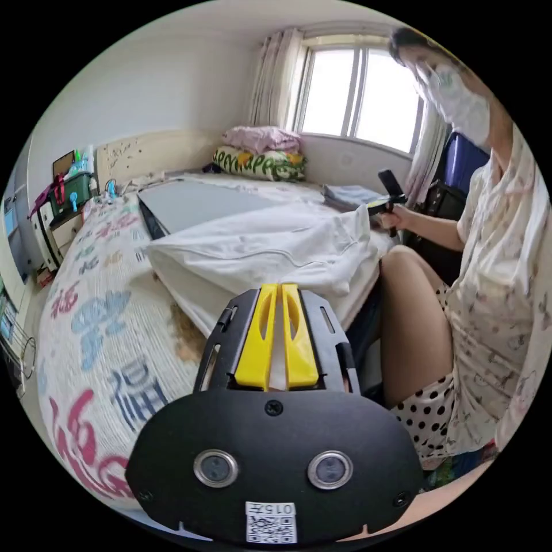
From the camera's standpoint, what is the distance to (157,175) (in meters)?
1.20

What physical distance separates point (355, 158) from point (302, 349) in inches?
69.58

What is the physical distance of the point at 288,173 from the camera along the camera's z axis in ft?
4.61

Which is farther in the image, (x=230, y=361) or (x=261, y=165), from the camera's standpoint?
(x=261, y=165)

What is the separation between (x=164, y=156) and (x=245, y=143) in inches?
41.73

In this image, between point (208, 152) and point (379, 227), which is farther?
point (208, 152)

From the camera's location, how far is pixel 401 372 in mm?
253

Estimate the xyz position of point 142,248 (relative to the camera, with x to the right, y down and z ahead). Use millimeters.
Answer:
(-359, -88, 337)

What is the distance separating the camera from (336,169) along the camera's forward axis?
1.34 m

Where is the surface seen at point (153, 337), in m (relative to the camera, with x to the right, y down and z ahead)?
(-0.176, 0.080, 0.181)

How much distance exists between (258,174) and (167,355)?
156.8 centimetres

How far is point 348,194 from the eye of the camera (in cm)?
80.1

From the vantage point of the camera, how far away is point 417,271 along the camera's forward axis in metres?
0.33

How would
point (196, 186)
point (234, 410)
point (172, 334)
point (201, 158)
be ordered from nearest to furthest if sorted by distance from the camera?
point (234, 410)
point (172, 334)
point (196, 186)
point (201, 158)

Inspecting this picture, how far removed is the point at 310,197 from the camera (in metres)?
0.94

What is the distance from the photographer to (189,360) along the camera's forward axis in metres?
0.17

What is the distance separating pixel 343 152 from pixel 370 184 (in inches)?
16.41

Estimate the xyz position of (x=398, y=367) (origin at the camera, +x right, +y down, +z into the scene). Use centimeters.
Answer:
(26.8, 18.9, 26.6)

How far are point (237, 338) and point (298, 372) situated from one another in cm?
3.4

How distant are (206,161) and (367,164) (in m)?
1.96

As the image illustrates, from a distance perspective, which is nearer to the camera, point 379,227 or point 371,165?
point 379,227

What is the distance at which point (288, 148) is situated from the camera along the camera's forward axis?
4.337 ft

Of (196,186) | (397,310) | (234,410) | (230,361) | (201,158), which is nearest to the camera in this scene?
(234,410)
